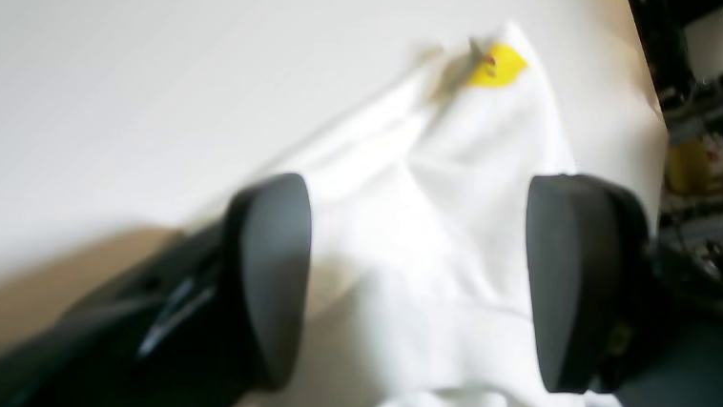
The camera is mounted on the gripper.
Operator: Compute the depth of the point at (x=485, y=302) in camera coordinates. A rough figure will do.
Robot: approximately 16cm
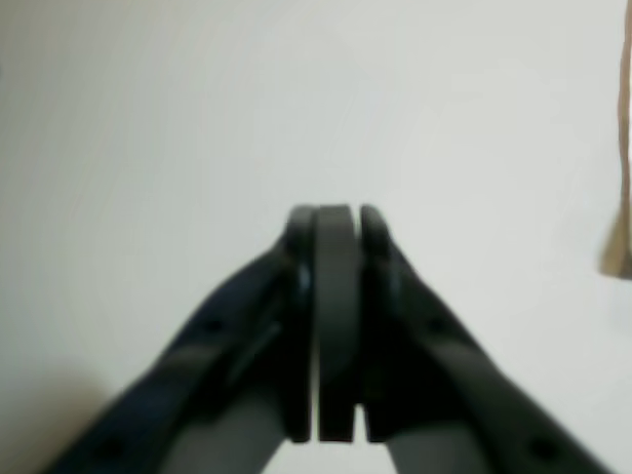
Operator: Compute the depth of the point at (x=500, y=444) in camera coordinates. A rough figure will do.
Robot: approximately 6cm
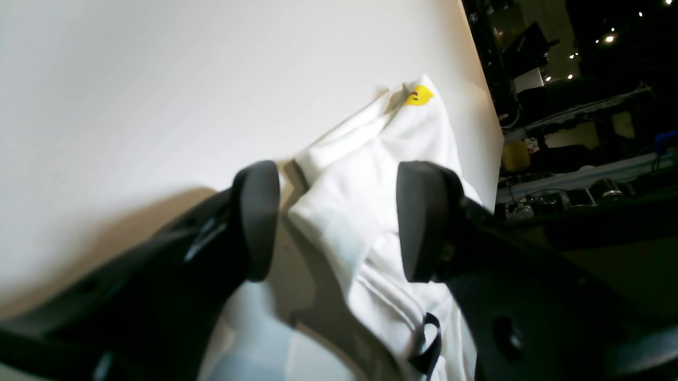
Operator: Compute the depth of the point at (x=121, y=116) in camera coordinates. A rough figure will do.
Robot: approximately 10cm
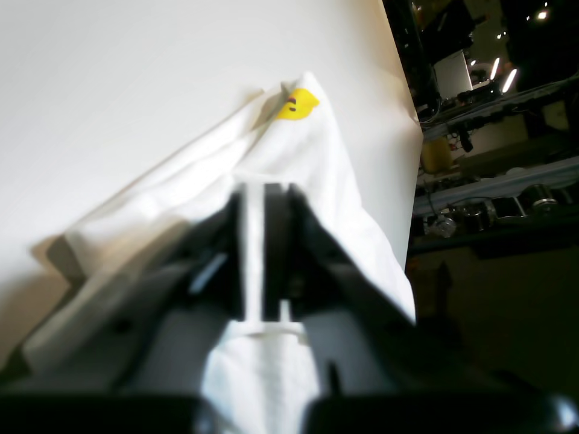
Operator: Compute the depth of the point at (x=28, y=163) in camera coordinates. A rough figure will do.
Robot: approximately 10cm
